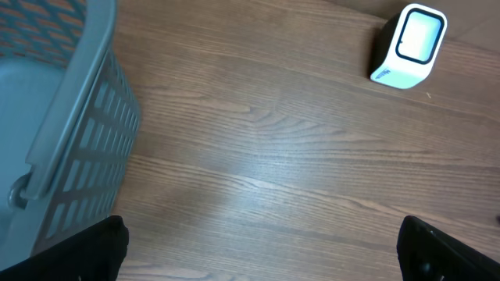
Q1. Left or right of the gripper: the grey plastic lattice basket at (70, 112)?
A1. Left

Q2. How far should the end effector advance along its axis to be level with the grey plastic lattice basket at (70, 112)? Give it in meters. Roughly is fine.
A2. 0.08 m

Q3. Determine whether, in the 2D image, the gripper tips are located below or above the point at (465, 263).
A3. Above

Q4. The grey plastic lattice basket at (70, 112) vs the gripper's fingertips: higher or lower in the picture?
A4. Higher

